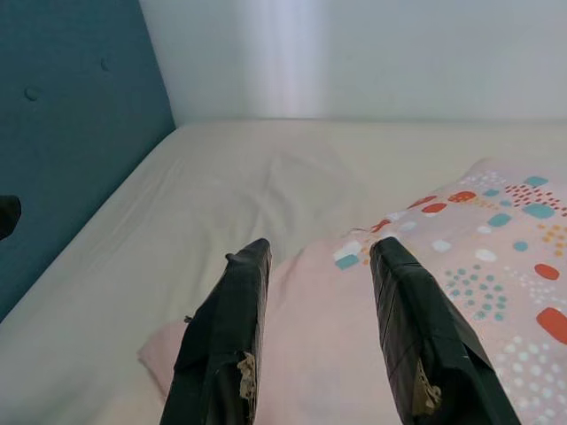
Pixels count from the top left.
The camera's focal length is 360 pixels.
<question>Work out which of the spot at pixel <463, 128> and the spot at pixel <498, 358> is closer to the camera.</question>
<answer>spot at pixel <498, 358></answer>
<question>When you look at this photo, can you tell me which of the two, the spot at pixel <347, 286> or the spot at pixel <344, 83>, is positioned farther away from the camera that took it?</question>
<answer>spot at pixel <344, 83></answer>
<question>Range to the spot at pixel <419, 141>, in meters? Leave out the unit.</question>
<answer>0.862</answer>
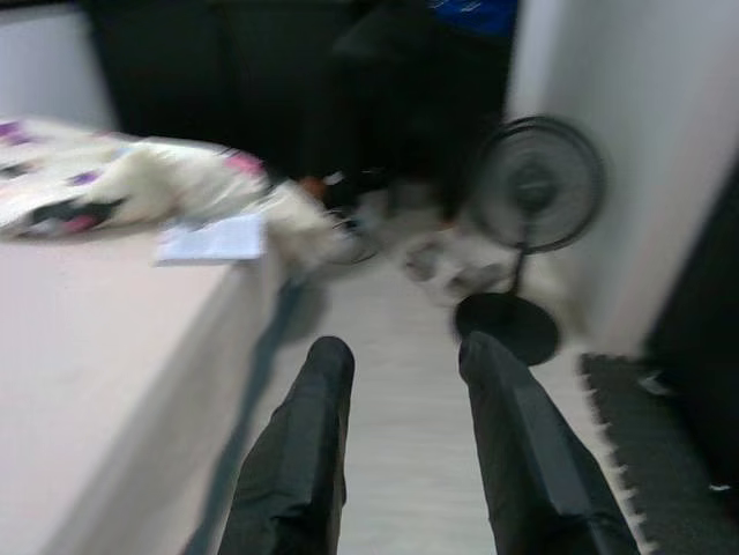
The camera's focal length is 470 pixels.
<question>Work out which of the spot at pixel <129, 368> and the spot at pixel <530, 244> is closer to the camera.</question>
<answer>spot at pixel <129, 368></answer>
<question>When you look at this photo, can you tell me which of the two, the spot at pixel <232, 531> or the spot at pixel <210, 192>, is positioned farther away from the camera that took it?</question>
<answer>spot at pixel <210, 192></answer>
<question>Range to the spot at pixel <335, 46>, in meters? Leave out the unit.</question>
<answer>1.117</answer>
